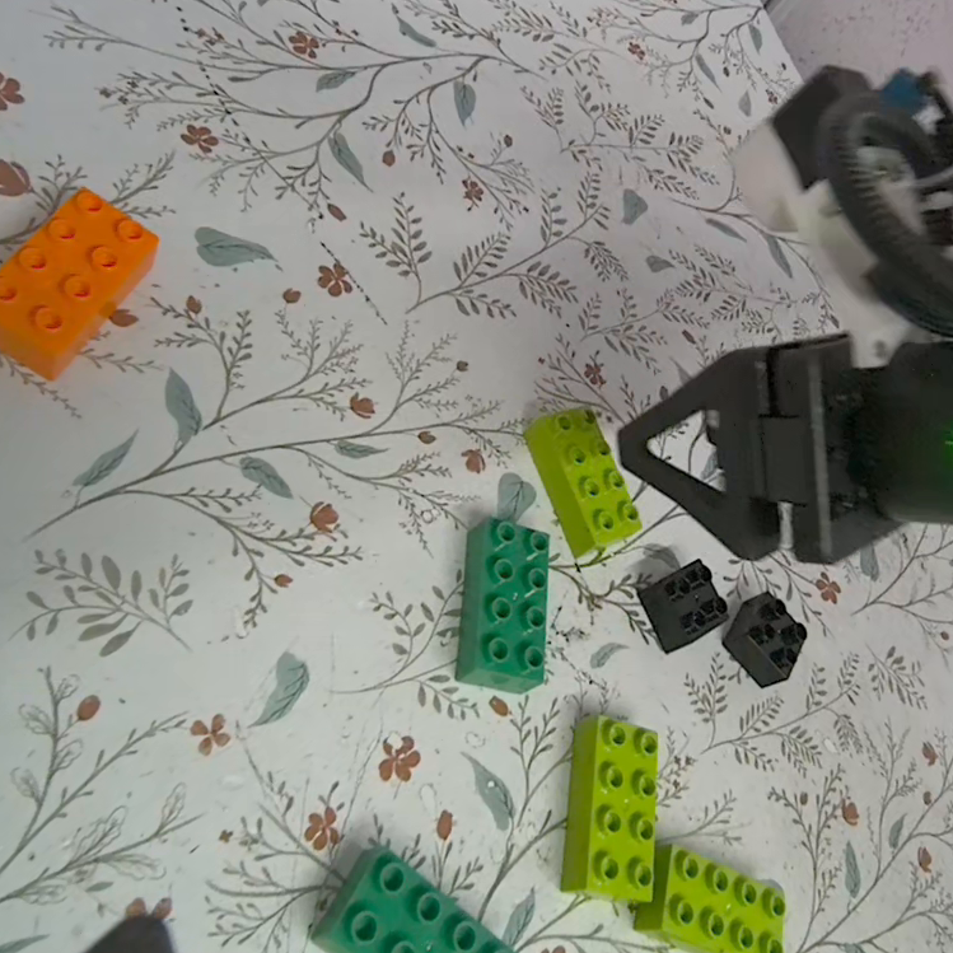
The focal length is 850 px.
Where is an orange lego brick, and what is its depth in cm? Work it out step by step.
Pixel: (48, 298)
Opposite edges: (2, 350), (122, 211)
Size in pixels = √((122 − 2)² + (350 − 211)²) = 184 px
Physical size ≈ 6.6 cm
Distance from the camera = focal length × physical size ÷ size in pixels = 850 × 6.6 ÷ 184 = 30.5 cm
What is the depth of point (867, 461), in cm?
27.4
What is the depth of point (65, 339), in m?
0.300
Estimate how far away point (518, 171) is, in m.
0.488
